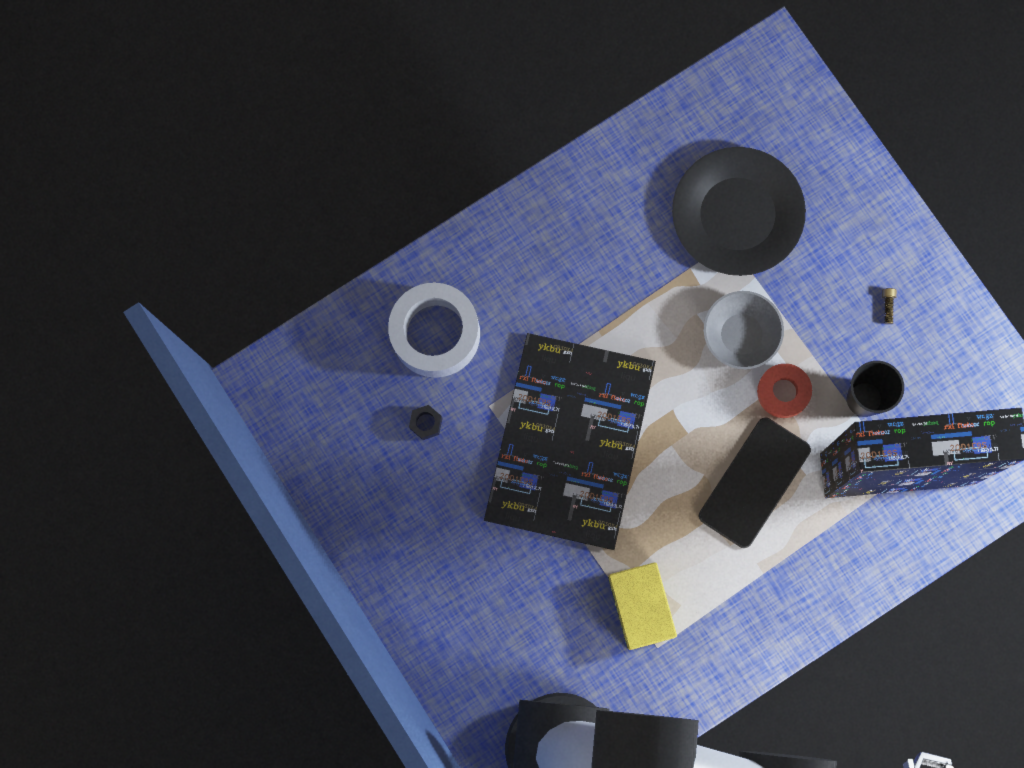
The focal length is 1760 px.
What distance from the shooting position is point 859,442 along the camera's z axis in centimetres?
197.8

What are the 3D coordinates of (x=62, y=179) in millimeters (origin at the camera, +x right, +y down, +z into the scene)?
(-789, -359, 3095)

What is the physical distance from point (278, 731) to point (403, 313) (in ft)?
3.192

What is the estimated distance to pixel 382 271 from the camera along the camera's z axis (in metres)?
2.319

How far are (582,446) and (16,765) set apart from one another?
125.9 cm

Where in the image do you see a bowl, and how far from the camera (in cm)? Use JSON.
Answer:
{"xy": [743, 330], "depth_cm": 228.5}

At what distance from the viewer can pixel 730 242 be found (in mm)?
2305

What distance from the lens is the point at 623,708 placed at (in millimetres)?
2214

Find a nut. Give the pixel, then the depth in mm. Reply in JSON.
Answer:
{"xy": [422, 412], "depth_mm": 2266}

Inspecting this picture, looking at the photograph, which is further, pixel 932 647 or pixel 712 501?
pixel 932 647

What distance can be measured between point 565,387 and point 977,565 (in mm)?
1009

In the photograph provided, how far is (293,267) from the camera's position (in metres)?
3.055

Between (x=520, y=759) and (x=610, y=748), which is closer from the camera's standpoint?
(x=610, y=748)

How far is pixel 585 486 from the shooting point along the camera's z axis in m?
2.251

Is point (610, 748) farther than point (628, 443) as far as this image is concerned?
No

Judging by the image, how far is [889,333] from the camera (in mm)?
2283

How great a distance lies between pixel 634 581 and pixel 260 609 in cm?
95.7

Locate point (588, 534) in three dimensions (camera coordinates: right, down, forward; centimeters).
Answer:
(9.7, 19.1, 224.1)

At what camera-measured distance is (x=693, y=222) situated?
2.306 m
